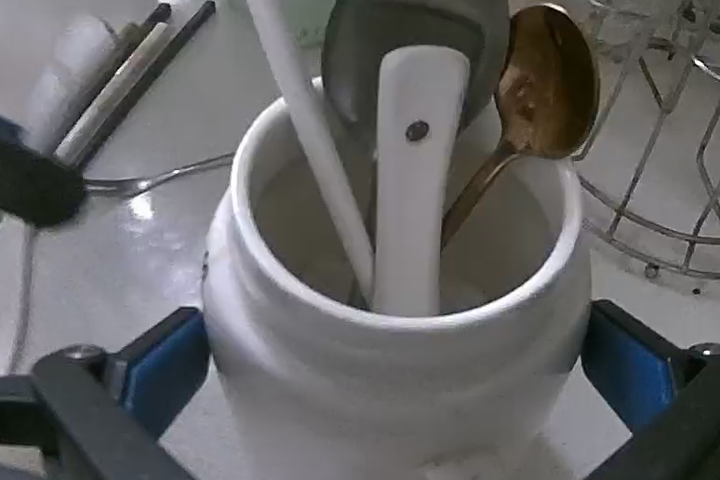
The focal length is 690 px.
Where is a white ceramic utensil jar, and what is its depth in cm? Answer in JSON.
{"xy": [352, 405], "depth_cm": 10.3}
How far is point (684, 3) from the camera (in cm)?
29.2
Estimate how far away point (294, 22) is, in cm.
32.9
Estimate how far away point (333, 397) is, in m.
0.103
